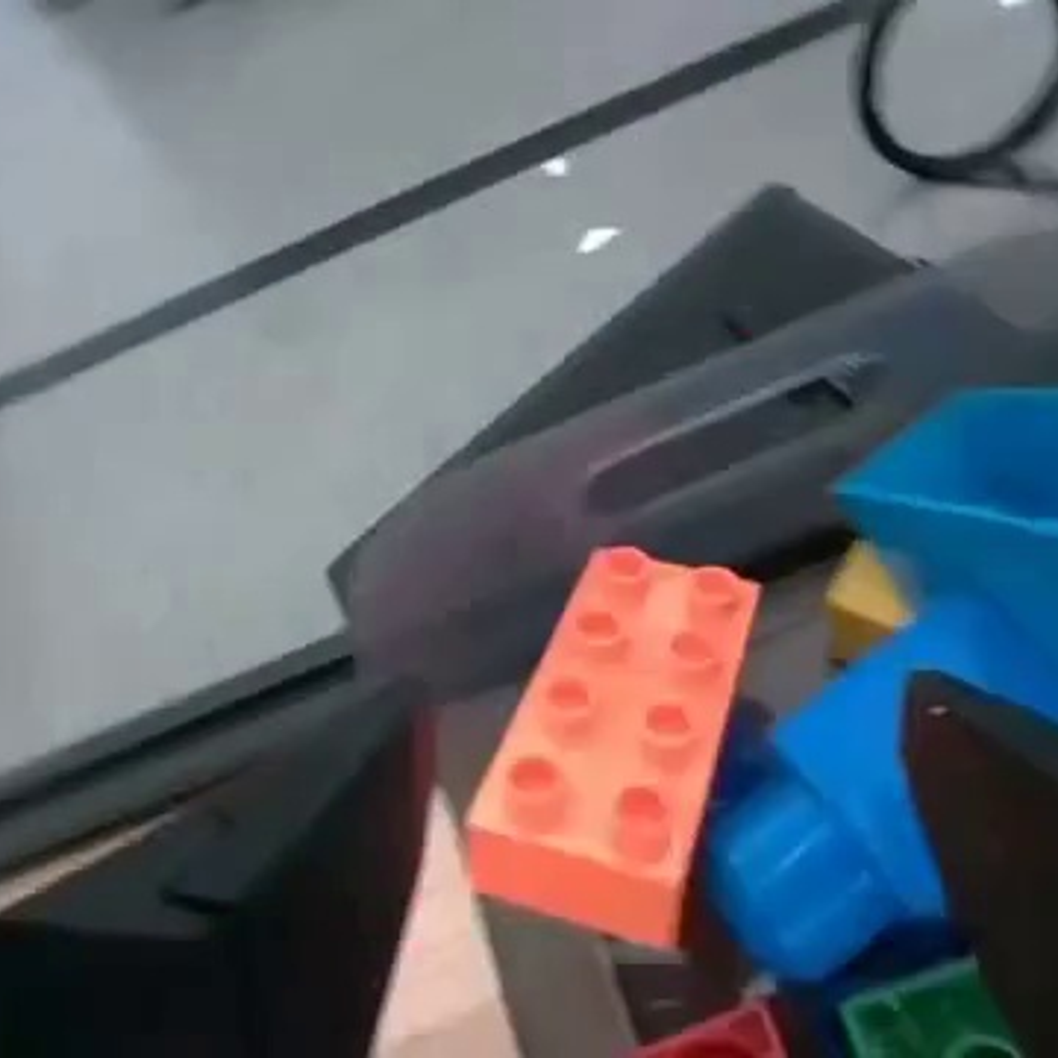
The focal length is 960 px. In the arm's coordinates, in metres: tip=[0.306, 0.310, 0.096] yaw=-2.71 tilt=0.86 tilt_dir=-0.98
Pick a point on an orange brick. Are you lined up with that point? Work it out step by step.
Orange brick: pixel (609, 733)
Spot straight below the gripper: (681, 763)
Offset right in the picture ≈ -0.011 m
Offset up in the picture ≈ 0.005 m
Picture right, in the arm's axes = (cos(yaw), sin(yaw)) = (cos(-2.71), sin(-2.71)) = (-0.908, -0.418)
Picture up, in the arm's axes = (-sin(yaw), cos(yaw)) = (0.418, -0.908)
Move = offset right × picture right + offset up × picture up = -0.011 × (-0.908, -0.418) + 0.005 × (0.418, -0.908) = (0.012, 0.000) m
New position = tip + move = (0.306, 0.310) + (0.012, 0.000) = (0.318, 0.310) m
Distance to move = √(0.012² + 0.000²) = 0.012 m
Lined up (within 0.02 m)? 0.012 < 0.02, so yes
